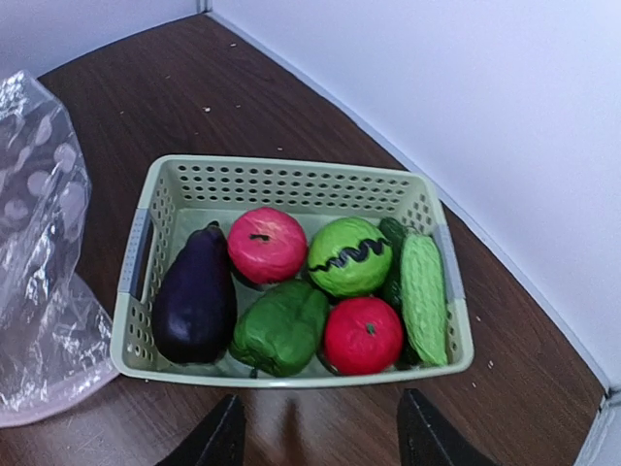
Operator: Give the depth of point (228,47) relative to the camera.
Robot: 560 millimetres.
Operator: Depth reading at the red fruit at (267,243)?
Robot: 290 millimetres.
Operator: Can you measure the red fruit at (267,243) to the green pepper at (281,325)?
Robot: 76 millimetres.
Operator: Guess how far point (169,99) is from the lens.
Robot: 459 millimetres.
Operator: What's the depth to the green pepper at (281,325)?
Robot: 251 millimetres.
